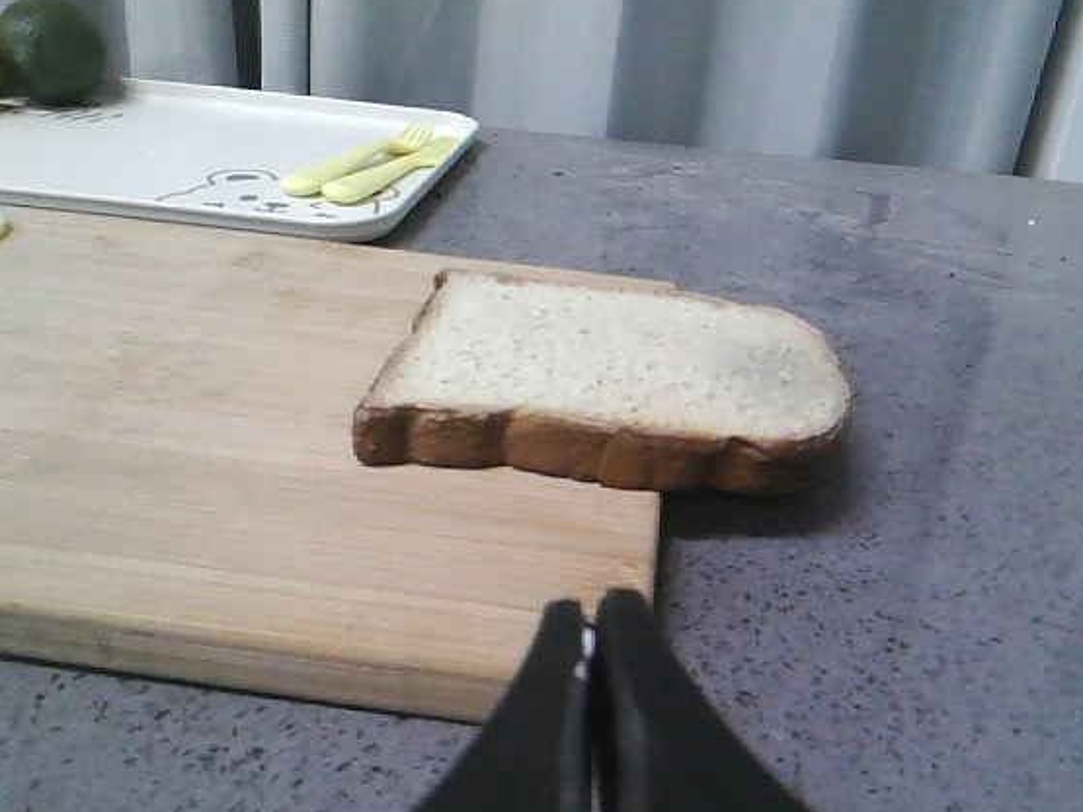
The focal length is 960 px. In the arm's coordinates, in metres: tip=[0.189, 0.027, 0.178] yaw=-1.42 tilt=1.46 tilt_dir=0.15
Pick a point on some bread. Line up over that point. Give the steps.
Bread: at (611, 377)
Going straight down, the gripper lands: below the image
Error right in the image ≈ 0.005 m
Error up in the image ≈ 0.170 m
Image right, in the arm's axes = (cos(yaw), sin(yaw)) = (cos(-1.42), sin(-1.42)) = (0.150, -0.989)
Image up, in the arm's axes = (-sin(yaw), cos(yaw)) = (0.989, 0.150)
Move = error right × image right + error up × image up = 0.005 × (0.150, -0.989) + 0.170 × (0.989, 0.150) = (0.169, 0.021) m
Target = tip + move = (0.189, 0.027) + (0.169, 0.021) = (0.358, 0.048) m
Distance to move = √(0.169² + 0.021²) = 0.170 m
Lined up before the move (within 0.02 m)? 0.170 ≥ 0.02, so no
